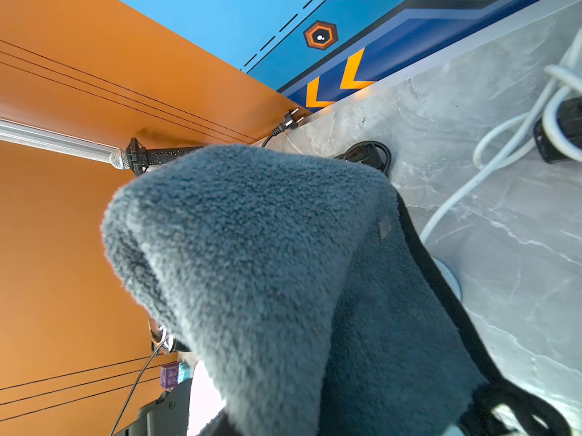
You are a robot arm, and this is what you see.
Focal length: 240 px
**Question:** The spot at pixel <286, 39> is less than 20 cm from camera, true?
**Answer:** no

**Question:** Can you estimate how far the spot at pixel <78, 199> is from the spot at pixel <219, 66>, in centimetres?
**Answer:** roughly 66.4 cm

**Question:** Estimate the distance between the camera and the spot at pixel <399, 90>. [centimetres]
**Answer:** roughly 35.4 cm

**Question:** Camera distance of the spot at pixel <135, 110>, in centimetres?
**Answer:** roughly 53.4 cm

**Question:** For my depth test, please say which of the spot at pixel <176, 206> and the spot at pixel <78, 199> is the farther object.
**Answer:** the spot at pixel <78, 199>

**Question:** Please report the distance between the lens and the spot at pixel <223, 218>. [centimetres]
**Answer:** roughly 6.2 cm

**Question:** Taking 71 cm as the threshold, is the spot at pixel <219, 66> beyond it from the camera?
**Answer:** no

